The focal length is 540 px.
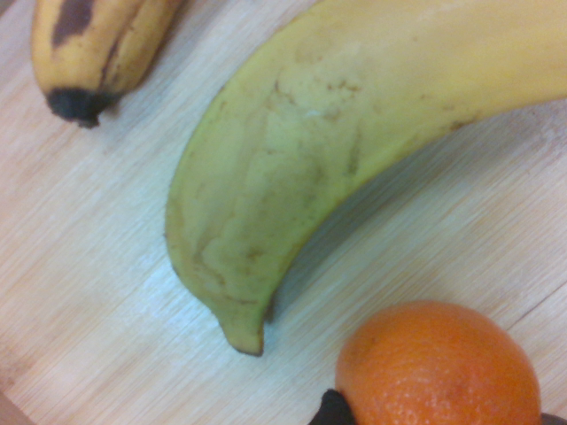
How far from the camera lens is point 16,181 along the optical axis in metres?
0.17

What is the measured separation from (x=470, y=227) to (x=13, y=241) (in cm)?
14.1

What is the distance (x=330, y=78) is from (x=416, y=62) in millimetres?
18

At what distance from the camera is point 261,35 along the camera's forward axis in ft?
0.53

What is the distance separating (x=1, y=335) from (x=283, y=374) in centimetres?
9.2

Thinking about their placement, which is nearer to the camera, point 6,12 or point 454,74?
point 454,74

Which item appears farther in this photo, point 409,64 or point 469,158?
point 469,158

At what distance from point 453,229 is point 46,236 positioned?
12.5 cm

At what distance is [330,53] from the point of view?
0.12 metres

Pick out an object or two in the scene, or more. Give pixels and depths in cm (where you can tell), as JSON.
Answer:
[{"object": "tangerine", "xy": [438, 368]}, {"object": "yellow banana", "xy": [266, 186], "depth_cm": 12.5}, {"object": "browner banana", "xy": [102, 52]}]

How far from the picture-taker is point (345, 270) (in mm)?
165

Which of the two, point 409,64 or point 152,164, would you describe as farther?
point 152,164

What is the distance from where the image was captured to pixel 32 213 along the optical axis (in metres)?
0.17

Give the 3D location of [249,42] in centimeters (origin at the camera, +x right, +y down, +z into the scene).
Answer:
(-1.1, -4.9, 16.1)

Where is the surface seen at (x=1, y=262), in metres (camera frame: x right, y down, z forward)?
(-0.089, 0.017, 0.171)

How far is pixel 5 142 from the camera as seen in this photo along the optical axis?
0.17 m

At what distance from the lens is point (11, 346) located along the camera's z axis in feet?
0.57

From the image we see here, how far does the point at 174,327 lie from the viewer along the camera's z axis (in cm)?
17.3
